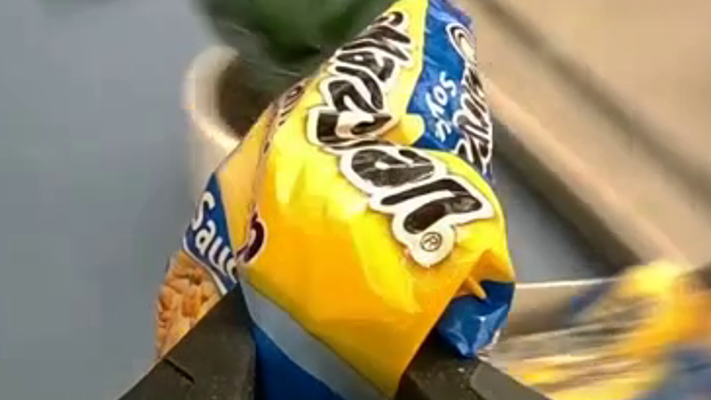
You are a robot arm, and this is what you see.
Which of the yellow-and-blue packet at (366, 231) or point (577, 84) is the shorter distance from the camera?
yellow-and-blue packet at (366, 231)
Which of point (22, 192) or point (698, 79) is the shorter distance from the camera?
point (22, 192)
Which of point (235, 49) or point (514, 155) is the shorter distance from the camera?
point (235, 49)
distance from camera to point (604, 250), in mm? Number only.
399
